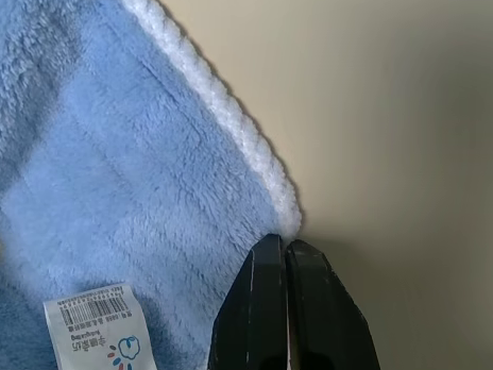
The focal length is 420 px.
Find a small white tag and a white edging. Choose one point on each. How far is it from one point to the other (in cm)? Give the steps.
Small white tag: pixel (103, 340), depth ≈ 11.5 cm
White edging: pixel (223, 110), depth ≈ 11.4 cm
Difference in the image plane ≈ 7.1 cm
Depth difference = 11.5 - 11.4 = 0.1 cm
Total distance = sqrt(difference in the image plane^2 + depth difference^2) = sqrt(7.1^2 + 0.1^2) = 7.1 cm
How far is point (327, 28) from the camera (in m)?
0.116
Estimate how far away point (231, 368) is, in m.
0.078
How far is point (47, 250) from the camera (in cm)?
12.1
